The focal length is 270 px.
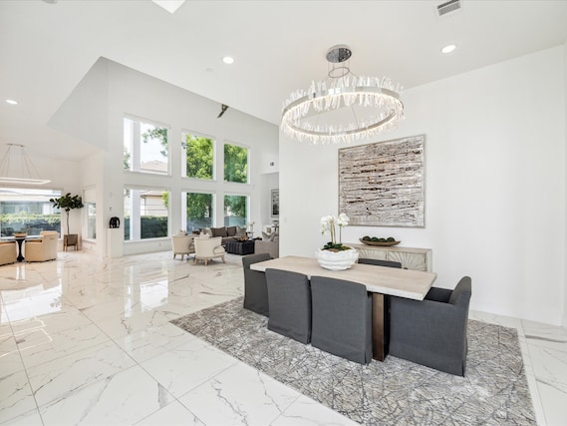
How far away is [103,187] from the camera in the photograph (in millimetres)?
7786

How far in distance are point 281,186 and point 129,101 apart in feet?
20.3

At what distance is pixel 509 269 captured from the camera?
11.8ft

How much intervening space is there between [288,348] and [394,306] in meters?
1.12

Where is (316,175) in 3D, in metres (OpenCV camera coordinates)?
(0.63, -0.75, 5.28)

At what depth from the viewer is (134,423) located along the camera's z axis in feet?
5.63

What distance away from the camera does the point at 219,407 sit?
6.20ft

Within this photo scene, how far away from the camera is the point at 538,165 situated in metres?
3.42

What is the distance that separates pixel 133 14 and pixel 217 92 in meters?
1.80

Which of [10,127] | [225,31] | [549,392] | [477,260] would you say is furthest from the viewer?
[10,127]

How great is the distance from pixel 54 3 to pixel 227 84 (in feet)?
6.93

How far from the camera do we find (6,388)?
2.02 meters

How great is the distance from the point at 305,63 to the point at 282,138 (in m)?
2.36

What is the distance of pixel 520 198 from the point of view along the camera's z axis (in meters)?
3.52

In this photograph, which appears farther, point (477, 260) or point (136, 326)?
point (477, 260)

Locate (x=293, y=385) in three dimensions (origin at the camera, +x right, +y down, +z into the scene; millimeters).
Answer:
(72, 1389, 2143)

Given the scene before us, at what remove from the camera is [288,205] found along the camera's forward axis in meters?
5.68

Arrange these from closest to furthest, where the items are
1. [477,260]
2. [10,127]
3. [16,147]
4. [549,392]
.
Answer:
1. [549,392]
2. [477,260]
3. [10,127]
4. [16,147]

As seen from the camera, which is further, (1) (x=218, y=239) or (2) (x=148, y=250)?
(2) (x=148, y=250)

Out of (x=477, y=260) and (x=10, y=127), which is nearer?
(x=477, y=260)

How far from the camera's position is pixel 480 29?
117 inches

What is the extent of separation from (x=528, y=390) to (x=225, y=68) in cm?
456

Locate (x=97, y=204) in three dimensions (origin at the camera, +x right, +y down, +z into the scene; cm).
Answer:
(-591, -28, 808)
